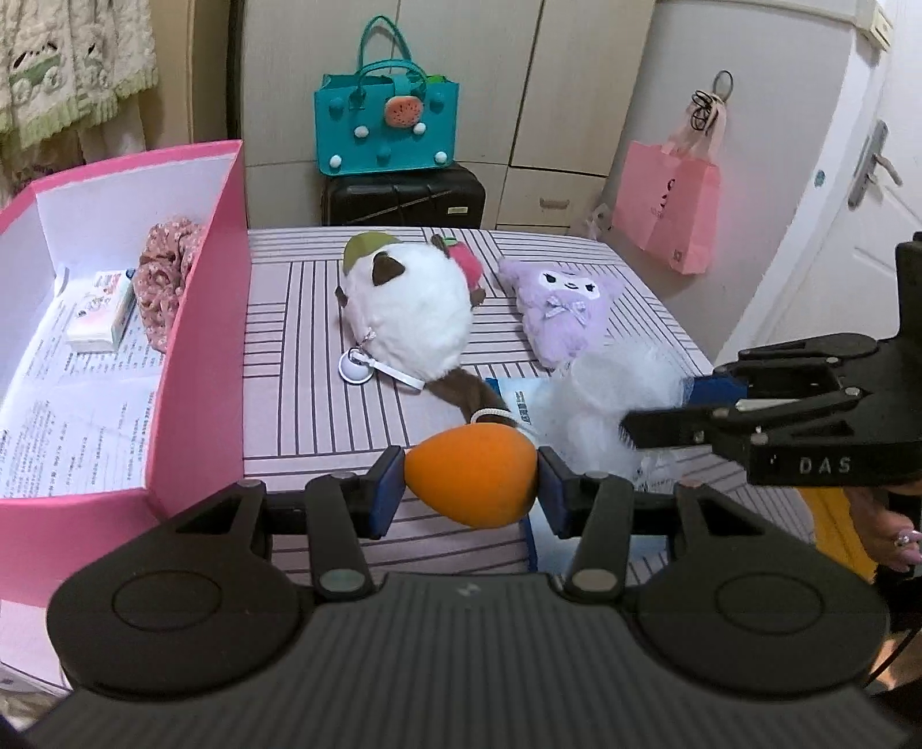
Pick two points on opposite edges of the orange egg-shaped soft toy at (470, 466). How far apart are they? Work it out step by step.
Actual span ≈ 3.4 cm
Edges: (470, 424), (470, 526)
Span in pixels = 526 - 424 = 102 px
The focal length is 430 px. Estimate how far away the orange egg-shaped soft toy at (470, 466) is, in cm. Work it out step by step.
Distance from the camera = focal length * actual span / span in pixels = 430 * 3.4 / 102 = 14.3 cm
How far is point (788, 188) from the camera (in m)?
0.599
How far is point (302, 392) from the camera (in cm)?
23.5
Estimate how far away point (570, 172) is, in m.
1.133
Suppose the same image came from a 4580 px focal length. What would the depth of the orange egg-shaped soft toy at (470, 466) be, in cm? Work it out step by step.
Distance from the camera = focal length * actual span / span in pixels = 4580 * 3.4 / 102 = 152.7 cm
